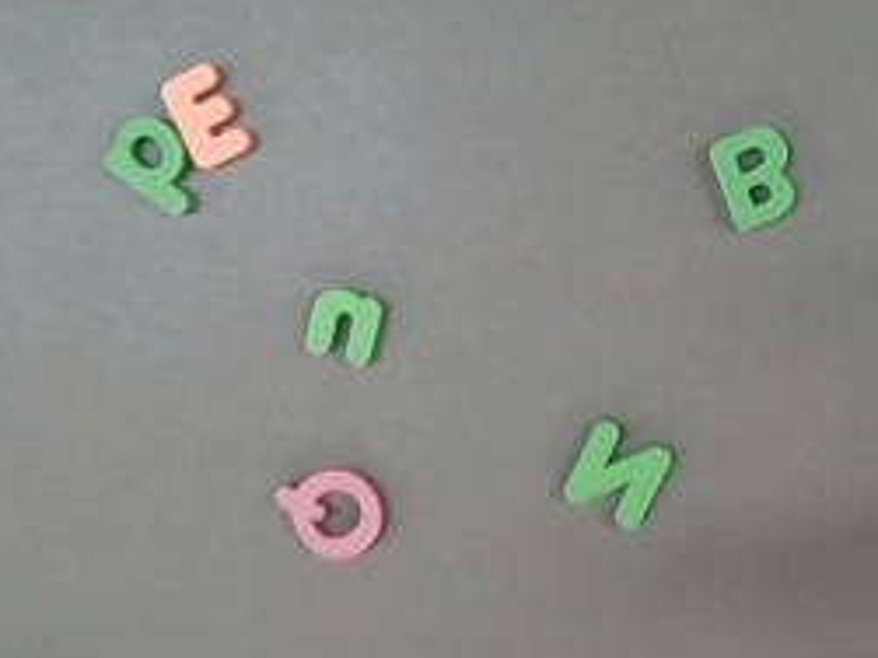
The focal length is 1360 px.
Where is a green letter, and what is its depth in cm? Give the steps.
Position in the image: (603, 470)
Edge pixels: (578, 456), (657, 493)
Apparent size = √((657 - 578)² + (493 - 456)²) = 87 px
True size ≈ 3.1 cm
Distance = focal length · true size / apparent size = 1360 · 3.1 / 87 = 48.5 cm
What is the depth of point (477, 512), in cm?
49.4
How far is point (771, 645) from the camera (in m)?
0.500
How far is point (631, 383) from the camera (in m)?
0.481
